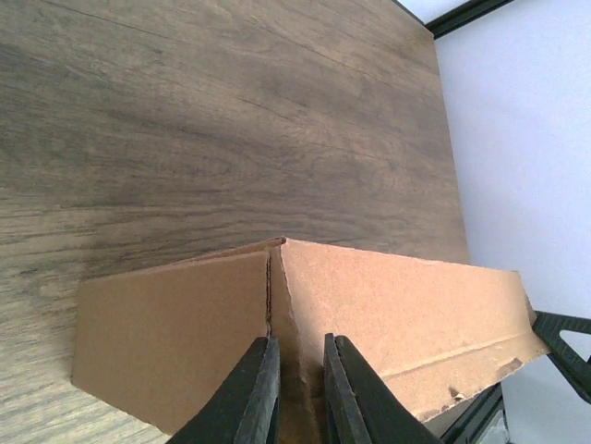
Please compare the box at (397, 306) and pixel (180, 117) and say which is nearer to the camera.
The box at (397, 306) is the nearer one.
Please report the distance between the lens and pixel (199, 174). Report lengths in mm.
Roughly 299 millimetres.
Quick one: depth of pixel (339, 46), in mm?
The depth is 479 millimetres.
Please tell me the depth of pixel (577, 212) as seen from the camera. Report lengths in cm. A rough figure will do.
Pixel (577, 212) sits about 62 centimetres away.
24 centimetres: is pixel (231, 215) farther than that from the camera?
Yes
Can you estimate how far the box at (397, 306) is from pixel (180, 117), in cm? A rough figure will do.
Somewhere around 23 centimetres.
